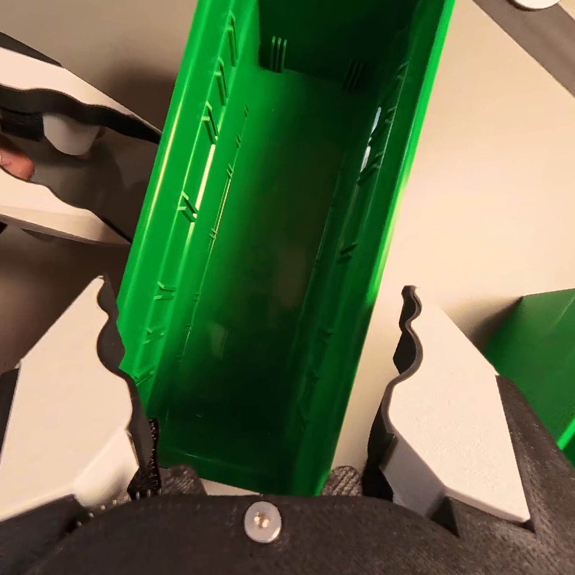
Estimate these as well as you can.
Operator: Looking at this photo, would you say the surface at (x=411, y=174) is nearer to the camera than the surface at (x=24, y=393)? Return a boolean.
Robot: False
Operator: Find the depth of the surface at (x=56, y=190). Give it in m.
Robot: 0.248
Operator: Find the depth of the surface at (x=39, y=41). Give it in m.
Robot: 0.252
Operator: i need the depth for the surface at (x=340, y=122)
Give it in m.
Robot: 0.235
Operator: What distance is there between the surface at (x=39, y=41) and the surface at (x=245, y=112) in m?
Robot: 0.190
